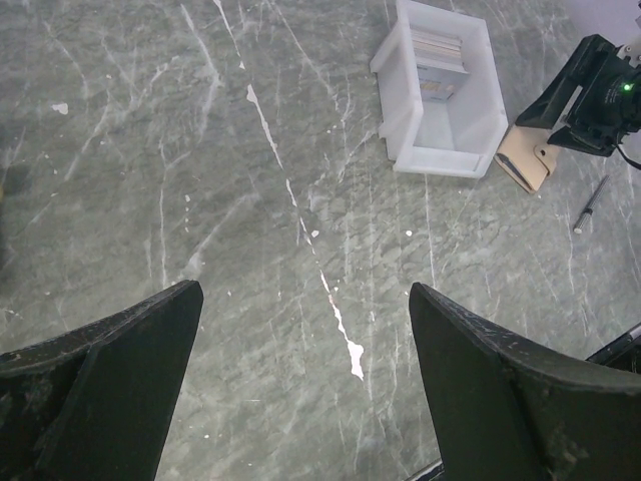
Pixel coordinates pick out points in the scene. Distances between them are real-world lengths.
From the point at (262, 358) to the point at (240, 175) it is 17.8 cm.
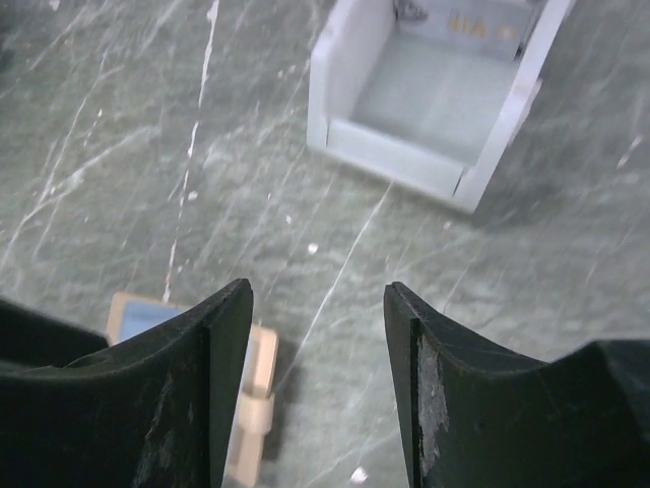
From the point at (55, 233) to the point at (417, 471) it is 37.7 cm.
